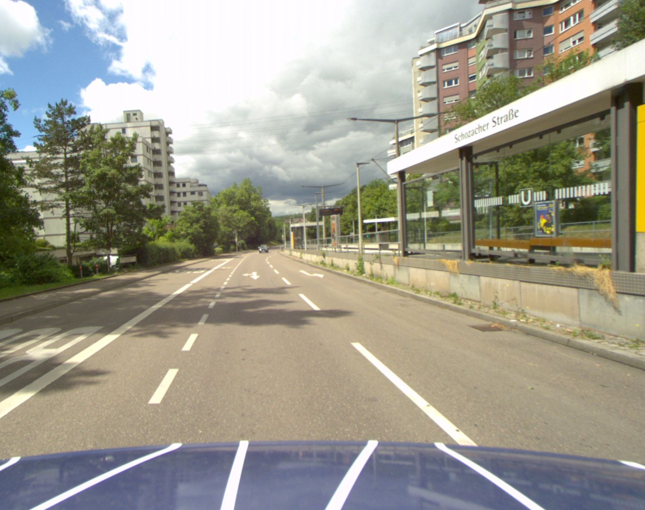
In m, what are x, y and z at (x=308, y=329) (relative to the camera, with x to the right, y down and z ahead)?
(-0.37, 1.46, 7.54)

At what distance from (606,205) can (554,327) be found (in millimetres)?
2004

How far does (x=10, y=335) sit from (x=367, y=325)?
289 inches

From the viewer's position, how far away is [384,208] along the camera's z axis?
218ft

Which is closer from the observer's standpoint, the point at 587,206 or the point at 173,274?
the point at 587,206

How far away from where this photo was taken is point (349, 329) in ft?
24.9

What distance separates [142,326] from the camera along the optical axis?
301 inches

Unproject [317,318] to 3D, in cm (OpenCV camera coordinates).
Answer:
(-22, 141, 857)

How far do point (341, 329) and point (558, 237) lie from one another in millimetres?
18989

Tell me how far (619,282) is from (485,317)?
252 cm

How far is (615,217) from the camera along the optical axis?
5.90m

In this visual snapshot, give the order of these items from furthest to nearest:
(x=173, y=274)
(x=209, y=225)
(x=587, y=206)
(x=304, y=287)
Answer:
(x=209, y=225), (x=173, y=274), (x=304, y=287), (x=587, y=206)

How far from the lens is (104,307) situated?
401 inches

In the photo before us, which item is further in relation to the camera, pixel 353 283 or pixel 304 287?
pixel 353 283

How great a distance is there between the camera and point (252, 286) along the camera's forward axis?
596 inches

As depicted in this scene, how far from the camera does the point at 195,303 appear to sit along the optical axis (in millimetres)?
10742

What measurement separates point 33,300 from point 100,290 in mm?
2658

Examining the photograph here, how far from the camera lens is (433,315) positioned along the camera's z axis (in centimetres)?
898

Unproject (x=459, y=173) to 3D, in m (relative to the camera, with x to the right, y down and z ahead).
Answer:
(2.97, -1.88, 9.58)

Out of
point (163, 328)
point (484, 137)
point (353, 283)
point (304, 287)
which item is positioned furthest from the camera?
point (353, 283)

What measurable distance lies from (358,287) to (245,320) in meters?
6.82

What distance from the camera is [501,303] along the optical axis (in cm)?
831

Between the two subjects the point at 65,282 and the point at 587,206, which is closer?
the point at 587,206
